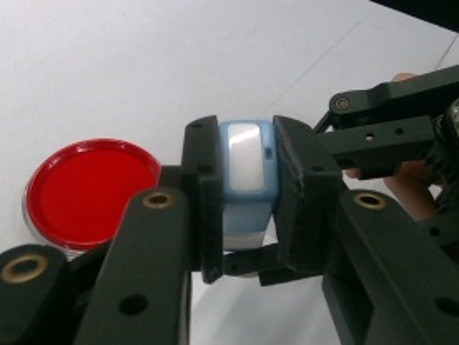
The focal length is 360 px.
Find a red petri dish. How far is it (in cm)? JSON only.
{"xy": [85, 182], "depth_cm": 20.7}
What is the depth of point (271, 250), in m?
0.13
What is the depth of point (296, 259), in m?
0.09
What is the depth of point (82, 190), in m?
0.20
